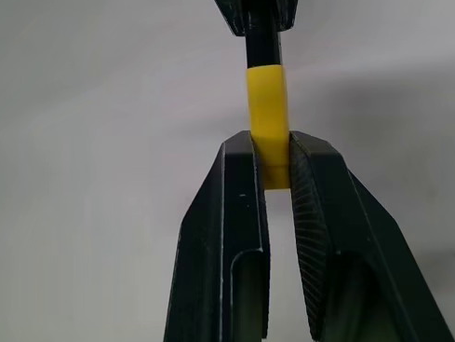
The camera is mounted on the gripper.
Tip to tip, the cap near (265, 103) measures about 0.031 m.
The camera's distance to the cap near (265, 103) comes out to 0.092 m.
